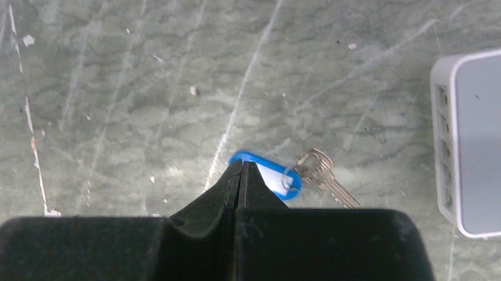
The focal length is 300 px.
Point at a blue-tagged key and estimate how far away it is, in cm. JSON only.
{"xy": [271, 169], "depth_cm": 19.1}
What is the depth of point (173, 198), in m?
0.205
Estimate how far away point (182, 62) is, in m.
0.183
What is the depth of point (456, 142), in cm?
15.7
